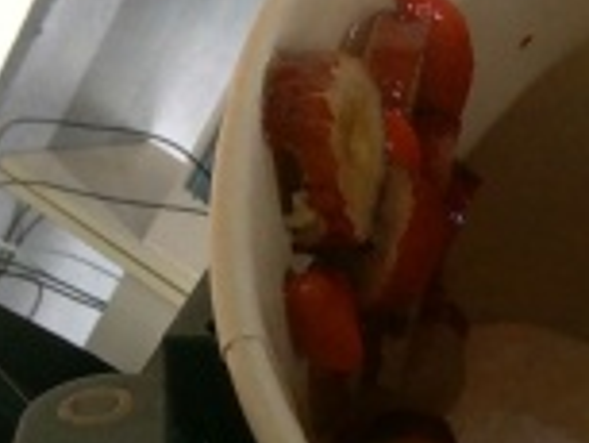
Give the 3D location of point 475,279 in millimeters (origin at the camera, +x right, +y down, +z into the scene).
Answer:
(35, 11, 159)

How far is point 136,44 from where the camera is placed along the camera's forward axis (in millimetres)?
1845

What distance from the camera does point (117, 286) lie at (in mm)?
1707

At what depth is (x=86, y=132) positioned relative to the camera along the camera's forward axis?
1.898 m

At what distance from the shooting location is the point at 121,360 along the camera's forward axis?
1.764 m

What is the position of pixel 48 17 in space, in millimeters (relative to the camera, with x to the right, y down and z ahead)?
(-417, -357, 1554)

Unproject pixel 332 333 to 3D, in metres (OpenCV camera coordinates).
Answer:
(0.004, 0.011, 0.087)

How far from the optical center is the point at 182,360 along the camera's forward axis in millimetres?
79

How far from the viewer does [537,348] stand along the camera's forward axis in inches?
6.18

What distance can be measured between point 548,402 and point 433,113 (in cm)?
6.8

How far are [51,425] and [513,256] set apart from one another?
105mm

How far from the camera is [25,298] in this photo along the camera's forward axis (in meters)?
1.906

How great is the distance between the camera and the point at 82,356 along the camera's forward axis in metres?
1.535

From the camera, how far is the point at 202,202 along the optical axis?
1.592 metres
